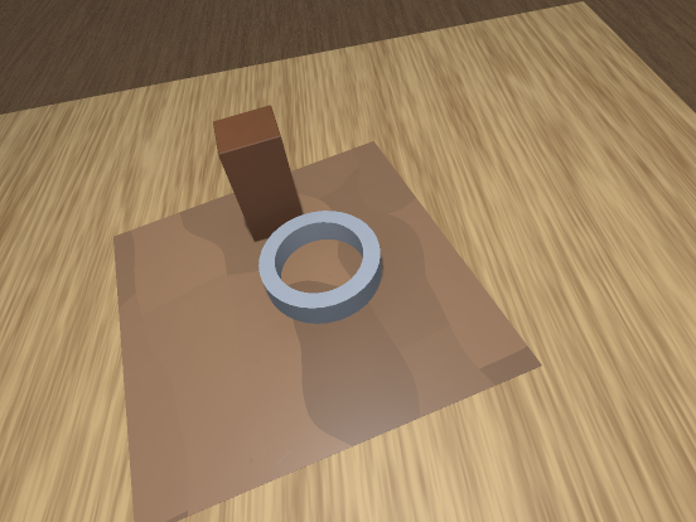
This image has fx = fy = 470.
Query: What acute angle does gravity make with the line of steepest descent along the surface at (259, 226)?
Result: 0 degrees
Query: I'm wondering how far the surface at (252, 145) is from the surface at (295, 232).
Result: 90 millimetres
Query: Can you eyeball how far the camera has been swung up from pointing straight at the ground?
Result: 38 degrees
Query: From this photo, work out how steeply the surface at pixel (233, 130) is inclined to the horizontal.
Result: 0 degrees
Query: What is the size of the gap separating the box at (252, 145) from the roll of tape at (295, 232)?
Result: 6 millimetres
